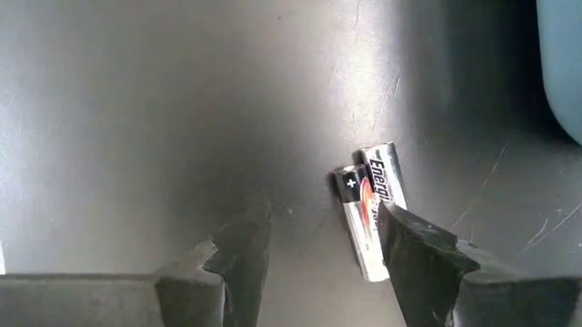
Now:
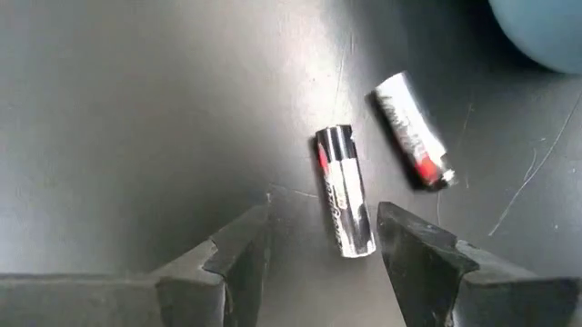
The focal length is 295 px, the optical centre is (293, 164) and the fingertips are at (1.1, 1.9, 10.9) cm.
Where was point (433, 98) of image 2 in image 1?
[460, 155]
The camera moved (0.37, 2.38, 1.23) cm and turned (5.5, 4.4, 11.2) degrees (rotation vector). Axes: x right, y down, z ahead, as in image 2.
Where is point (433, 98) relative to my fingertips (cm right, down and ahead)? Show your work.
Same point in image 1: (460, 155)
Lens distortion: small
With the camera's turn undone = (460, 155) rotated by (-5.5, -4.4, -11.2) degrees = (429, 154)
Parallax in y = 154 - 98 = 56 px
Pixels from centre = 154 - 164 = -10 px
Depth = (focal length * move down - pixels from centre * move ahead) / parallax = (295 * 2.38 - (-10) * 1.23) / 56 = (702.1 - (-12.3)) / 56 = 714.4 / 56 = 12.8 cm
Right of the camera = (x - centre x) * depth / focal length = (433 - 293) * 12.8 / 295 = 6.1 cm
Down from the camera = (y - centre y) * depth / focal length = (98 - 164) * 12.8 / 295 = -2.9 cm
Offset = (right, down, depth) - fingertips = (6.1, -2.9, 12.8) - (1.1, 1.9, 10.9) = (5.0, -4.8, 1.9) cm
Between the fingers? no
